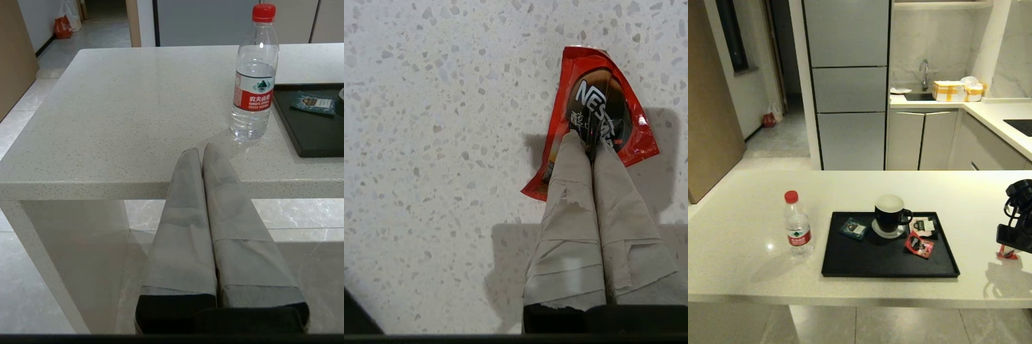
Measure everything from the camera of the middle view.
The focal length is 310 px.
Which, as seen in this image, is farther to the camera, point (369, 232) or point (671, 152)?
point (369, 232)

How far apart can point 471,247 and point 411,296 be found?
0.169ft

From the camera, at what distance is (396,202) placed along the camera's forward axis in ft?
0.52

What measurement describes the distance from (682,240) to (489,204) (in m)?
0.09

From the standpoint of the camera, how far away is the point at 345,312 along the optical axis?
18.7 cm

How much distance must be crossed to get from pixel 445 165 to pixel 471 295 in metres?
0.07

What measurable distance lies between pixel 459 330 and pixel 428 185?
0.09m

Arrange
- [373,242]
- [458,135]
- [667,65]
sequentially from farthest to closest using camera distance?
[373,242] > [458,135] > [667,65]

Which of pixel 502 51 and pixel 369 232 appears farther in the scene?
pixel 369 232

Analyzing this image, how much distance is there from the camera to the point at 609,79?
111mm

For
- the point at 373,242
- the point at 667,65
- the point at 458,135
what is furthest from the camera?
the point at 373,242

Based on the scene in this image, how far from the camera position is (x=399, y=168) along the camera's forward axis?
0.498 feet

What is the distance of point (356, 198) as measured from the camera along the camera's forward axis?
16.4 cm

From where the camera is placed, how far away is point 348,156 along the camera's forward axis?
0.15 metres

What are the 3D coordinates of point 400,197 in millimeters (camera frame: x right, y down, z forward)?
(-54, 12, 158)

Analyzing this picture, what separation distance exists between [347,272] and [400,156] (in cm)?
8.3

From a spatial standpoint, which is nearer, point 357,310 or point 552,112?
point 552,112

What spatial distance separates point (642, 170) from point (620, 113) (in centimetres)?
2.8

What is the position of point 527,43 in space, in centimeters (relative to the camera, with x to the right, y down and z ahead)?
(0.5, -4.8, 11.8)

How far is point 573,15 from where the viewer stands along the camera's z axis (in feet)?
0.36

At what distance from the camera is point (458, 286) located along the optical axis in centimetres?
17.2

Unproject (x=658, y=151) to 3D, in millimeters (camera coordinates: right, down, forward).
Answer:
(57, -8, 118)

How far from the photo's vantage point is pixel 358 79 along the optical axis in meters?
0.14
